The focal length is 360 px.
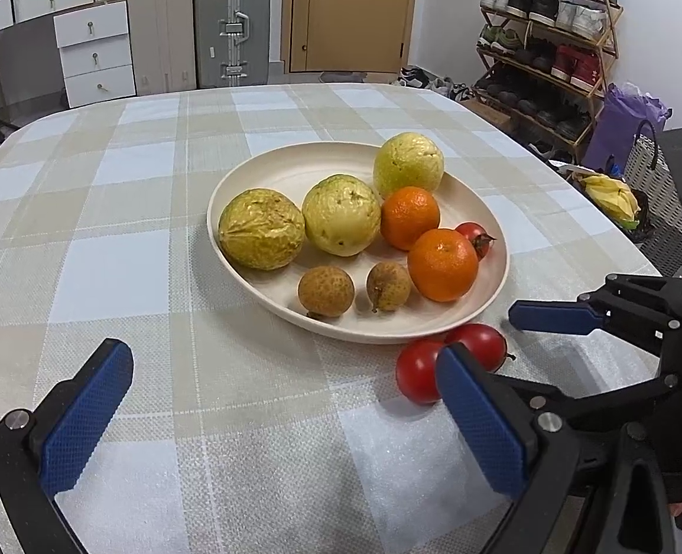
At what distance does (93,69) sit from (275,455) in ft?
6.937

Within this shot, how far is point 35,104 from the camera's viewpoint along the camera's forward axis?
142.5cm

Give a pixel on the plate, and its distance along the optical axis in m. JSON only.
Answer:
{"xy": [272, 170], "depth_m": 0.319}

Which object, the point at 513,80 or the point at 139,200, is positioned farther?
the point at 513,80

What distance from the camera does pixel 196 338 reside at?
20.4cm

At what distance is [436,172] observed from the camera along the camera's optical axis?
29.7 cm

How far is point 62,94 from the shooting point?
1.490 m

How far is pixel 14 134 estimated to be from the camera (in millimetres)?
368

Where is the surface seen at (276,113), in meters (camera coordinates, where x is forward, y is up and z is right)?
(0.469, 0.230, -0.086)

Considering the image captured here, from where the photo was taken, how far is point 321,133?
0.435 m

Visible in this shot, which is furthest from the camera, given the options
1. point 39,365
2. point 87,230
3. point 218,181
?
point 218,181

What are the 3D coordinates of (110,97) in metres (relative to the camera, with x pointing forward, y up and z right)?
(1.535, 0.989, -1.260)

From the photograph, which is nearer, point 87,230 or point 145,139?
point 87,230

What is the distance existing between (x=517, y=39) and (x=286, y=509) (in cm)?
216.6

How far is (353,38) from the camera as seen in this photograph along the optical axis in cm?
240.8

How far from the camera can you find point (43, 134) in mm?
371

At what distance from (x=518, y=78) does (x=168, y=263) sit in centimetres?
219.7

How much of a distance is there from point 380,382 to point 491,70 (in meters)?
2.271
